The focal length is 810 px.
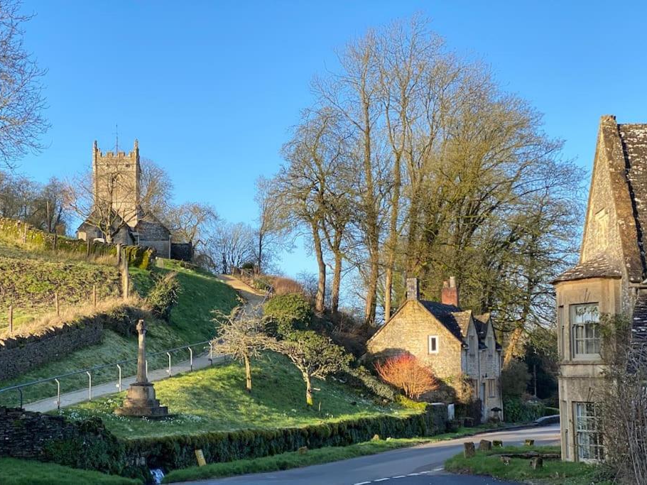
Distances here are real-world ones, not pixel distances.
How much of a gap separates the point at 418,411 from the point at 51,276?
20995 mm

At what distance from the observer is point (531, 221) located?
4930 cm

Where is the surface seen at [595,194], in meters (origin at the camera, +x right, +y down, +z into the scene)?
(8.48, -1.51, 25.19)

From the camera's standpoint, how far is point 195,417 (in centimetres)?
2844

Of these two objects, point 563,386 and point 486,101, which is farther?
point 486,101

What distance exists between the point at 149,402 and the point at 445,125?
30.9 meters

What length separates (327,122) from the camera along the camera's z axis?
2055 inches

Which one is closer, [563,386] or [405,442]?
[563,386]

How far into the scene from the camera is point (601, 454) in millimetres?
20951

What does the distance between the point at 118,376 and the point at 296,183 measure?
72.2 ft

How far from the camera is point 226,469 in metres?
24.0

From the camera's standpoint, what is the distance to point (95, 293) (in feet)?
131

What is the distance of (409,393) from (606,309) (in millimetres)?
24769

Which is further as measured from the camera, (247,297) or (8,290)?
(247,297)

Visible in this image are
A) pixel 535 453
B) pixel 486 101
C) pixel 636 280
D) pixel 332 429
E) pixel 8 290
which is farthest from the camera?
pixel 486 101

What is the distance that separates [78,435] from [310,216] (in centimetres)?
3122

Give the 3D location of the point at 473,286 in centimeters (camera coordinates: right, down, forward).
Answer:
(971, 285, 5234)

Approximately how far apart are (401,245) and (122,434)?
30.8m

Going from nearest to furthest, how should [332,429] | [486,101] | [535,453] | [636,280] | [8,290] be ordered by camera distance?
[636,280], [535,453], [332,429], [8,290], [486,101]

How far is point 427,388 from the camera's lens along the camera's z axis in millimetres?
46131

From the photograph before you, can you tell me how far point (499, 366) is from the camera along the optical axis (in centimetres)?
5332

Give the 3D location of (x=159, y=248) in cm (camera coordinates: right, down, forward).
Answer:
(-1539, 53, 7559)

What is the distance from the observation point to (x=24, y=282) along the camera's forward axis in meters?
42.2
